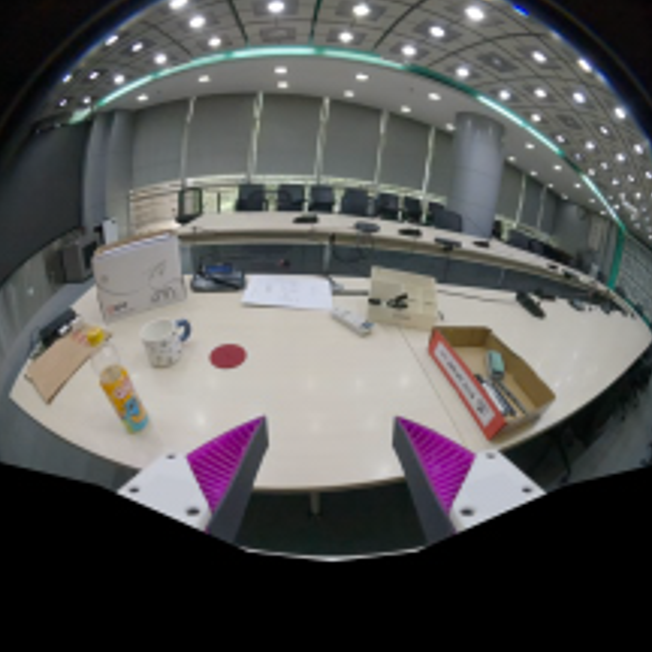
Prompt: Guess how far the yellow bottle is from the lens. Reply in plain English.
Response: The depth is 32.9 cm.

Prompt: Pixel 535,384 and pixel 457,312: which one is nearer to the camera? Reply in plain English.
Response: The nearer one is pixel 535,384.

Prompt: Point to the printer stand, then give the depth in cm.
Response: I don't see the printer stand anywhere in the frame.

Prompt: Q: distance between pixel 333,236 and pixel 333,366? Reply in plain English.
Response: Just about 158.7 cm.

